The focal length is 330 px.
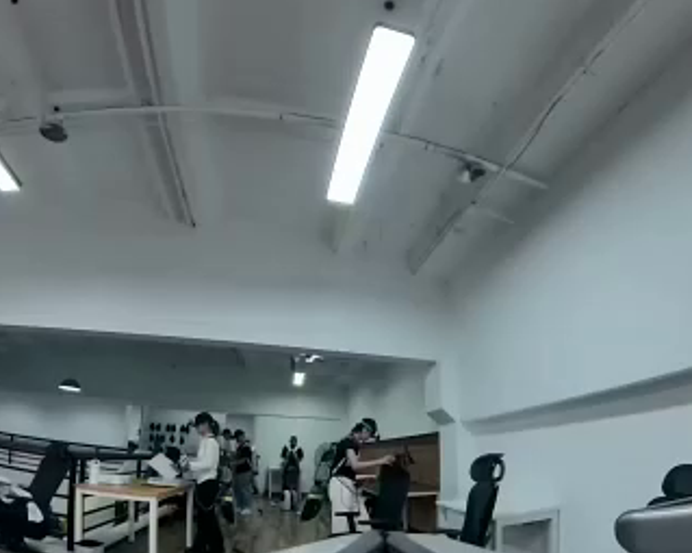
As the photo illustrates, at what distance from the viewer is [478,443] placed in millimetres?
2575

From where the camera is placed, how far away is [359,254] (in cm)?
354.6

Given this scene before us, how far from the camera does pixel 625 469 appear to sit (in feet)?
4.04

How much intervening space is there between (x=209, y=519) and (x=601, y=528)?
11.312 ft

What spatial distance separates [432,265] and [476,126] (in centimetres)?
159.0

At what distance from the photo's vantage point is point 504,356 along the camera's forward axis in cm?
240.5

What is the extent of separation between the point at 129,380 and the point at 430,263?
472.2 cm

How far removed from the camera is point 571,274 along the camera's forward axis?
6.282 feet

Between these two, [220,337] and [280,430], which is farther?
[280,430]

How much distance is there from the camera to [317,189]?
3041 millimetres

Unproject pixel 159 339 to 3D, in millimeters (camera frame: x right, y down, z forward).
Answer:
(-1714, 494, 2800)

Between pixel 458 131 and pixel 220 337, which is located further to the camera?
pixel 220 337

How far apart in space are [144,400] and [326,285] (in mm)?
3576

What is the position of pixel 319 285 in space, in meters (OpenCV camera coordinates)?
(-0.256, 0.081, 3.280)

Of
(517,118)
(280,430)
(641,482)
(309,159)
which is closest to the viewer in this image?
(641,482)

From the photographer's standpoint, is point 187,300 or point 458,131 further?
point 187,300

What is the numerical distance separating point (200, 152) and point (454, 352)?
293.0 centimetres

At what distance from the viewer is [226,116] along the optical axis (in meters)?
2.41

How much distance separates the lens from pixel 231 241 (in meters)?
3.32

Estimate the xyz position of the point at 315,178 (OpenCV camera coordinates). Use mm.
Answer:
(-261, -843, 2924)

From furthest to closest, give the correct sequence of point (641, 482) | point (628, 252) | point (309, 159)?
point (309, 159)
point (628, 252)
point (641, 482)

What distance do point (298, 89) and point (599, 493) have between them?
3231 millimetres

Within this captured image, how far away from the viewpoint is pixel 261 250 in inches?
131.32
